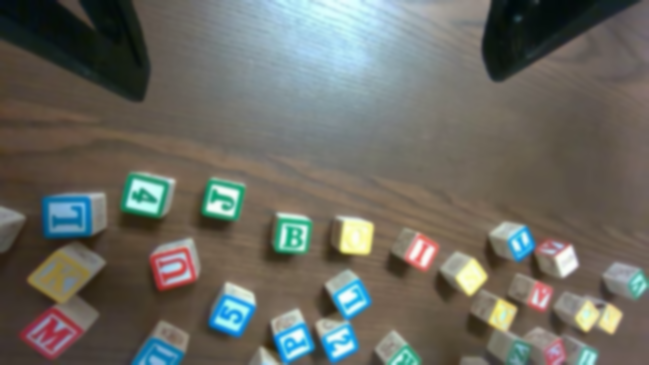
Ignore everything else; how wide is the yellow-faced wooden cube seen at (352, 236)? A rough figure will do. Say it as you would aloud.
Four centimetres
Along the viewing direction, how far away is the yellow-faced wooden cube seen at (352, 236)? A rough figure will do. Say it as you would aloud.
Thirty centimetres
